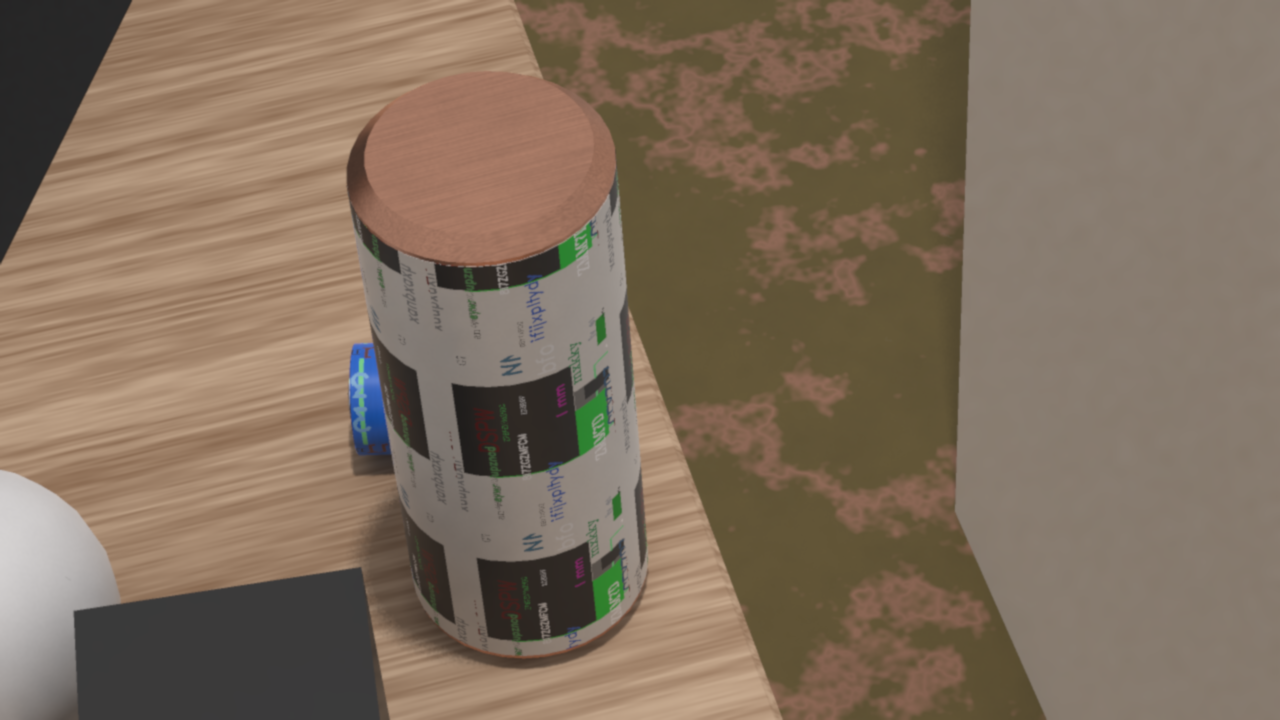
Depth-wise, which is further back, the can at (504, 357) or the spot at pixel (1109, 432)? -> Of the can at (504, 357) and the spot at pixel (1109, 432), the one sitting further away is the spot at pixel (1109, 432).
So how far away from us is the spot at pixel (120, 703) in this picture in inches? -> The distance between the lens and the spot at pixel (120, 703) is 25.2 inches.
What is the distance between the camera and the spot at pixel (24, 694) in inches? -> The spot at pixel (24, 694) is at a depth of 26.3 inches.
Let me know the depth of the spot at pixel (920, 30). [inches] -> The photo places the spot at pixel (920, 30) at a depth of 83.0 inches.
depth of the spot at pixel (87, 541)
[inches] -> In this image, the depth of the spot at pixel (87, 541) is roughly 27.0 inches.
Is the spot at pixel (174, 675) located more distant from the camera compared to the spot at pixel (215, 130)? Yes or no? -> No.
